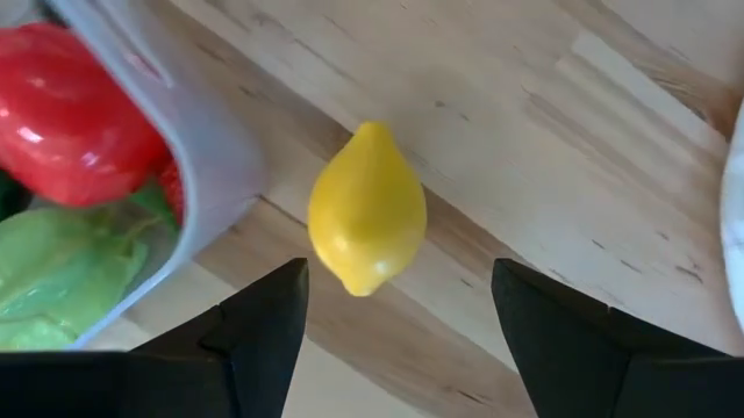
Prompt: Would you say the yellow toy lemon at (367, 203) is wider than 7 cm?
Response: No

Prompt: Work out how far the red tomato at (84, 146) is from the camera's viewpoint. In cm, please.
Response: Roughly 11.4 cm.

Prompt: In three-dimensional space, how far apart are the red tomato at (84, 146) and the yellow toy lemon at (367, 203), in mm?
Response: Roughly 89 mm.

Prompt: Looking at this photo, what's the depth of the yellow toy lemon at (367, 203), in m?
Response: Estimated at 0.123 m.

